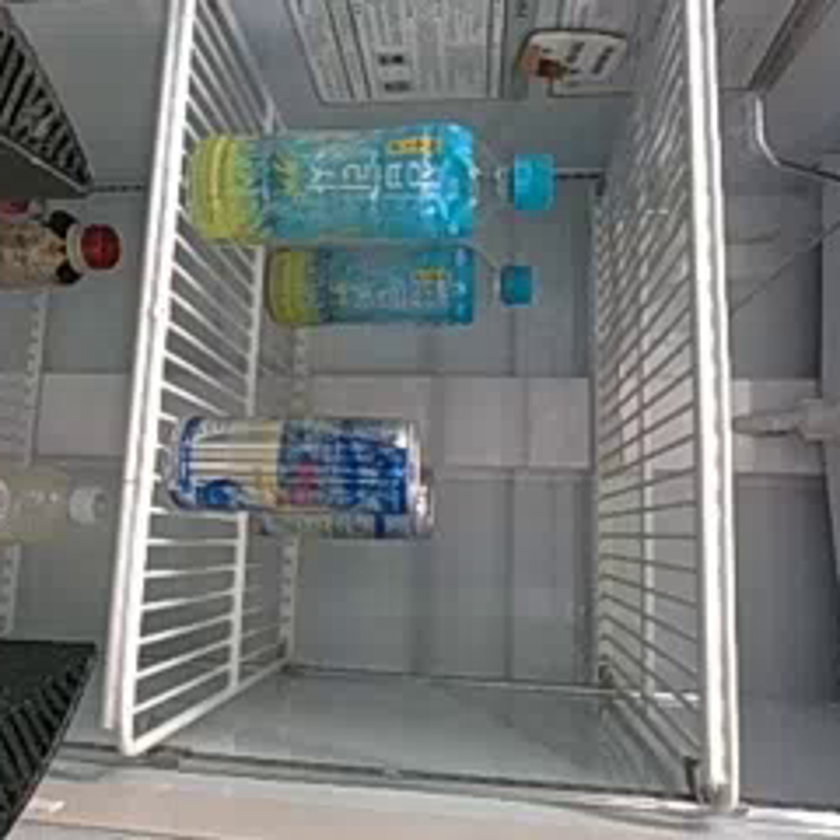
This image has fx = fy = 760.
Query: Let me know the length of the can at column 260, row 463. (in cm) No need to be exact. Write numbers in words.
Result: Thirteen centimetres
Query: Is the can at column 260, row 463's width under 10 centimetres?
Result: Yes
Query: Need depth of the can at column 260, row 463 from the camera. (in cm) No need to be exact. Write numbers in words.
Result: Forty centimetres
